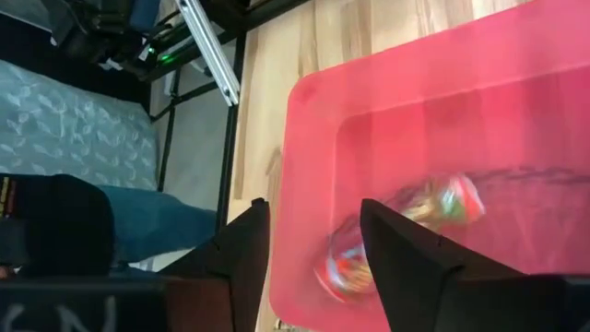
**Question:** From this vantage point, how far off is the glossy pink bin at (x=387, y=83)?
**Answer:** Looks like 0.241 m.

**Question:** How much distance separates the camera from the spot at (x=336, y=278)?
**Answer:** 0.237 m, roughly.

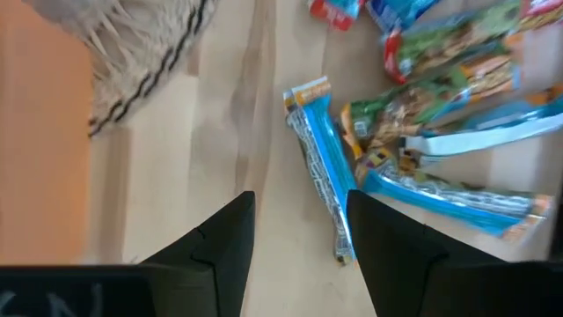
**Question:** From this vantage point, how far off is the spot at (x=386, y=237)?
**Answer:** Looks like 0.077 m.

**Question:** How much distance separates the camera from the spot at (x=359, y=295)?
**Answer:** 0.213 m, roughly.

